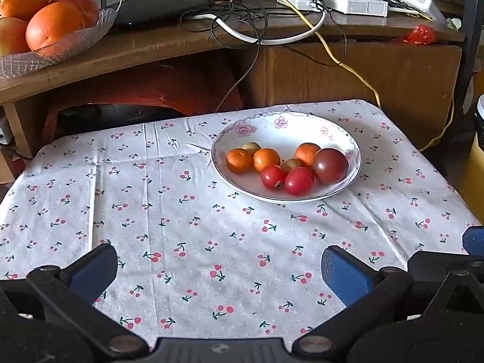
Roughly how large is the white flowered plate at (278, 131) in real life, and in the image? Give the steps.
Actual size: about 18.1 cm
Edge pixels: (212, 161), (360, 153)
Apparent size = sqrt((360 - 212)^2 + (161 - 153)^2) = 148 px
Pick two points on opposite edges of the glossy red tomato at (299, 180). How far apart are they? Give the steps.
Actual size: about 3.2 cm
Edge pixels: (286, 175), (312, 186)
Apparent size = sqrt((312 - 286)^2 + (186 - 175)^2) = 28 px
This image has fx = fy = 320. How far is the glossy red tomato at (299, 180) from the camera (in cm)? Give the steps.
Distance = focal length * actual size / apparent size = 320 * 3.2 / 28 = 36.6 cm
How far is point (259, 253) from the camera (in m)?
0.307
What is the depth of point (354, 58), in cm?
48.2
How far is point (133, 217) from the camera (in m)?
0.352
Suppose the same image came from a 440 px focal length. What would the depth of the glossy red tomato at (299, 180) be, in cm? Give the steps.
Distance = focal length * actual size / apparent size = 440 * 3.2 / 28 = 50.3 cm
